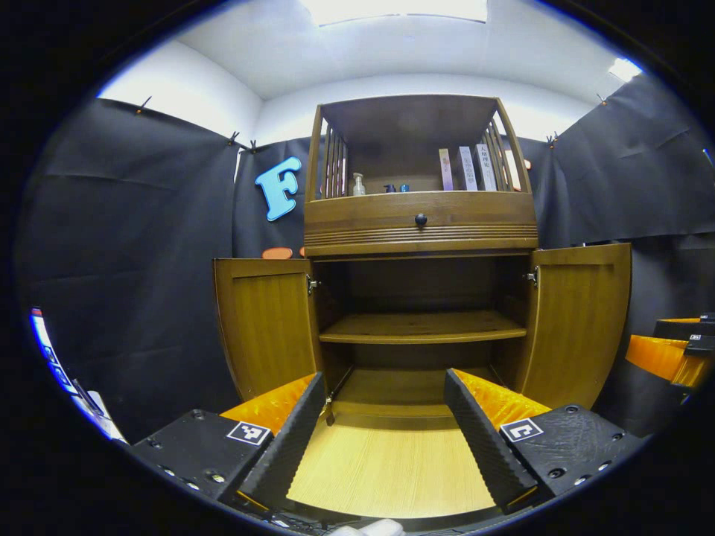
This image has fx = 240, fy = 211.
(1) What depth would a depth sensor at the camera report for the point at [484, 147], in inches? Reply in plain English.
Solution: Approximately 24.2 in.
(2) What depth would a depth sensor at the camera report for the point at [321, 341], in inches? Reply in plain English.
Solution: Approximately 23.7 in.
(3) What depth would a depth sensor at the camera report for the point at [539, 152], in inches? Reply in plain English.
Solution: Approximately 33.7 in.
(4) What depth would a depth sensor at the camera report for the point at [488, 175], in inches? Reply in plain English.
Solution: Approximately 24.2 in.
(5) What depth would a depth sensor at the camera report for the point at [529, 148], in inches? Reply in plain English.
Solution: Approximately 33.9 in.
(6) What depth would a depth sensor at the camera report for the point at [430, 118], in inches? Reply in plain English.
Solution: Approximately 23.7 in.
(7) I'd like the distance from the camera to the point at [251, 416]. I need it in inches. Reply in plain English.
Solution: About 3.5 in.
(8) Next, the distance between the point at [430, 118] and the point at [484, 147]. I need it in inches. Reply in plain English.
Solution: Somewhere around 8.3 in.
